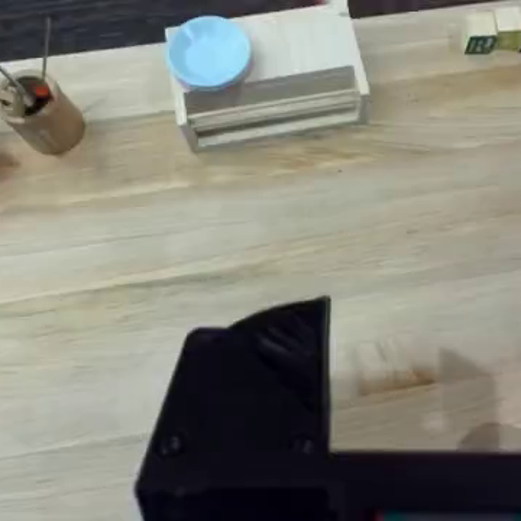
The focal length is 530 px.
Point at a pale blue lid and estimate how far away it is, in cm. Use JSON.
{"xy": [207, 54], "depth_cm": 49.9}
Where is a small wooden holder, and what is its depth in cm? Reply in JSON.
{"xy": [41, 117], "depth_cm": 49.0}
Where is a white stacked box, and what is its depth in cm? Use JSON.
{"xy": [268, 89], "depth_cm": 51.4}
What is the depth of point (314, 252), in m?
0.51
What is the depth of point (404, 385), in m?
0.47
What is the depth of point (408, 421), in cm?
46.6
